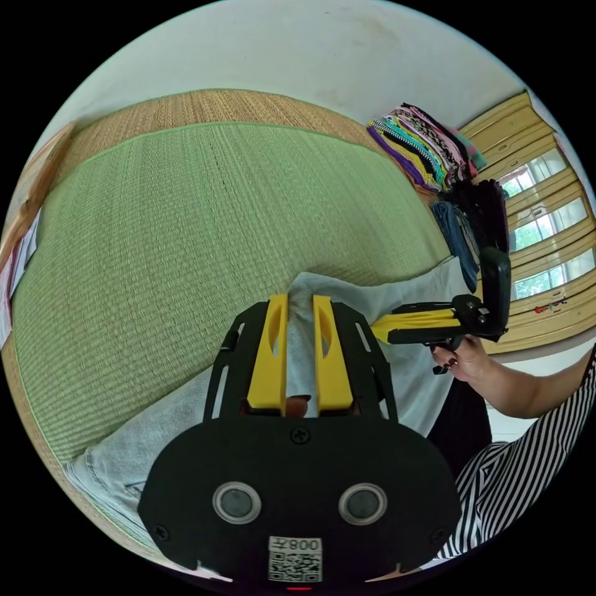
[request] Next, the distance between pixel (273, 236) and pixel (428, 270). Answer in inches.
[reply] 17 in
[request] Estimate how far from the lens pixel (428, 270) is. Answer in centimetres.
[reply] 40 cm
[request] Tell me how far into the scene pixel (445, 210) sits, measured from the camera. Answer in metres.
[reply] 0.54 m
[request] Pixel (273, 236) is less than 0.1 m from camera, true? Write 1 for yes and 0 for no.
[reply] 0
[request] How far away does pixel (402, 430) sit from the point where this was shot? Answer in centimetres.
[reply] 4 cm
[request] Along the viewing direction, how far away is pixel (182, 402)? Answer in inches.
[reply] 5 in
